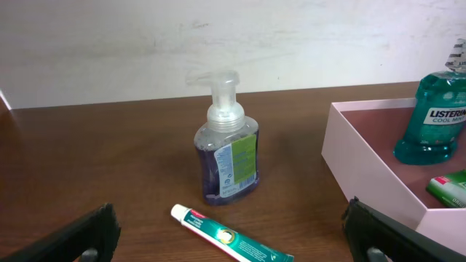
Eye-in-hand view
Drag the shallow white-walled box at <387, 183> horizontally toward the nearest side edge of the frame. Which of its sides is at the front, left or right?
right

Using pixel coordinates with the origin at the top-left corner, does the teal mouthwash bottle at <426, 148> have a larger x value than the soap pump bottle at <227, 137>?
yes

If the arm swaps the places of the teal mouthwash bottle at <426, 148> and the toothpaste tube at <226, 239>, which way does the toothpaste tube at <226, 239> travel in the image, right or left?
right

